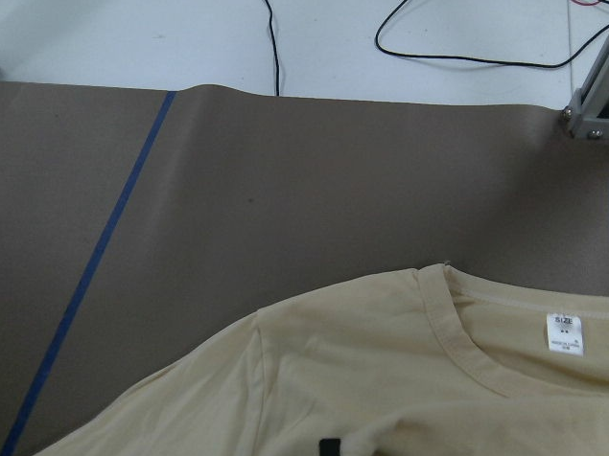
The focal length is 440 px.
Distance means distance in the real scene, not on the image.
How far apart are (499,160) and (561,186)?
0.161ft

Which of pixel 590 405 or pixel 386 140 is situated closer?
pixel 590 405

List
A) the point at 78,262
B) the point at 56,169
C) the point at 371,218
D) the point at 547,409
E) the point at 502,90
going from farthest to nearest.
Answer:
the point at 502,90 → the point at 56,169 → the point at 78,262 → the point at 371,218 → the point at 547,409

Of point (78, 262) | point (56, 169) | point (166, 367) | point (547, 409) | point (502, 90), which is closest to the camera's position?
point (547, 409)

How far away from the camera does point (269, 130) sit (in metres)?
0.410

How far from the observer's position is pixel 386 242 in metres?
0.340

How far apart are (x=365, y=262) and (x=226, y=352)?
12.1 centimetres

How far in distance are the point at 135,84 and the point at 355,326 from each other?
502 mm

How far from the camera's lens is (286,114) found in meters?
0.416

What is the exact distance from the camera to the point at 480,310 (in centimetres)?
30.4

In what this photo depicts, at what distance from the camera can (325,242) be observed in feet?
1.145

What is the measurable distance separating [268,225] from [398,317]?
12.8cm

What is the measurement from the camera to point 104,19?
0.715 metres

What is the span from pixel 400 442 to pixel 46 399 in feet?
0.842

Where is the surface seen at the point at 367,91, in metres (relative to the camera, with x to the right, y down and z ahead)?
(0.079, -0.170, 0.551)

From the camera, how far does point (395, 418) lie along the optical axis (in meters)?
0.264

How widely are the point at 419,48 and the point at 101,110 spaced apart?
0.392 metres

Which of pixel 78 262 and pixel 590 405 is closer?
pixel 590 405

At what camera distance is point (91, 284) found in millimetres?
368

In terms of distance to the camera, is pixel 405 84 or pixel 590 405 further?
pixel 405 84

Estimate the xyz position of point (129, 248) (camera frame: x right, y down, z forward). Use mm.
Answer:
(-148, 18, 377)

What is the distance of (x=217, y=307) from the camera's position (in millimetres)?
340

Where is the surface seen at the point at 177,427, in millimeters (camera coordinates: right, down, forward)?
(-86, 136, 302)
